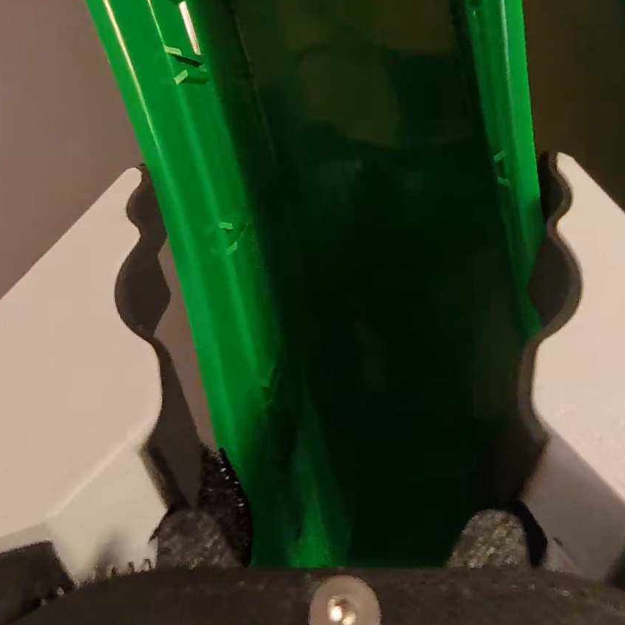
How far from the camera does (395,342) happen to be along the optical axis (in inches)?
9.29

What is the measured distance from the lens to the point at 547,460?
70 millimetres

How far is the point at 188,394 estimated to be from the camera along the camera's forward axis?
0.920ft

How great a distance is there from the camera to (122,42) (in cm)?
12.2

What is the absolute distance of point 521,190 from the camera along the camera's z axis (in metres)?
0.118

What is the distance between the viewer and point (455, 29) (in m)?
0.183

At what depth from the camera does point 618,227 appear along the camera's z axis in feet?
0.326
